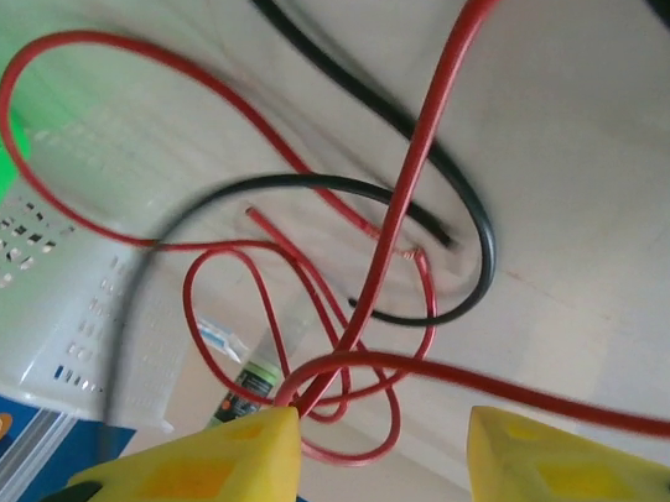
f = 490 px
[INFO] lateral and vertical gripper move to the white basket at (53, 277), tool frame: left by 18.3 cm / down by 5.8 cm
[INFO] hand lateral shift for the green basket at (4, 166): left by 16.4 cm
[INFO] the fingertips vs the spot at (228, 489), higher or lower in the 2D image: higher
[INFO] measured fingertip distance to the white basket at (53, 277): 25.2 cm
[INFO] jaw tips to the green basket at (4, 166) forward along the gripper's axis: 13.4 cm
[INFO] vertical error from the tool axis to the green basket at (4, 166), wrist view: up by 1.4 cm
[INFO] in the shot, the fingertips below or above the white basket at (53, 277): below
